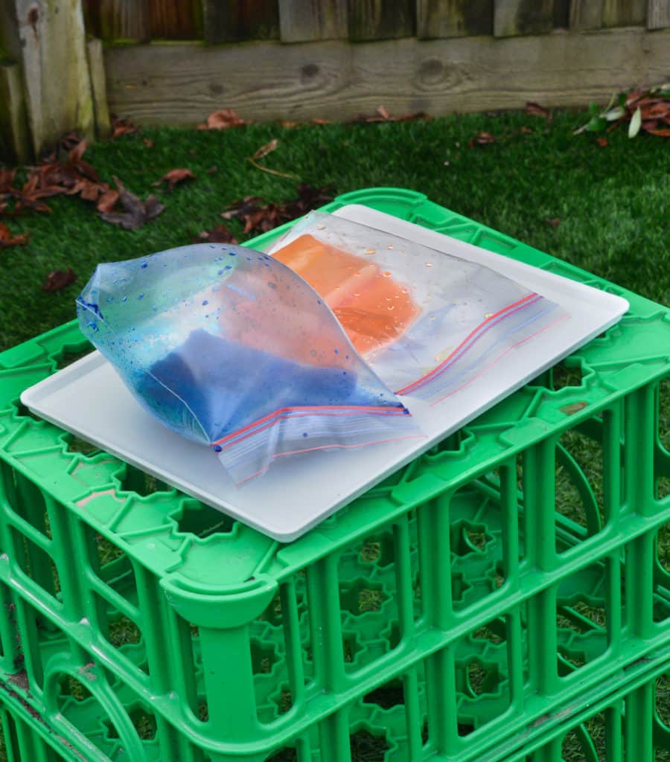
(1) Which is larger in absolute terms, the white plastic tray at (323, 470) or the plastic ziplock bag at (235, 356)?
(A) the white plastic tray (B) the plastic ziplock bag
Solution: (A) the white plastic tray
(2) Distance of the white plastic tray at (323, 470) from the lens?
(A) 632 mm (B) 989 mm
Solution: (B) 989 mm
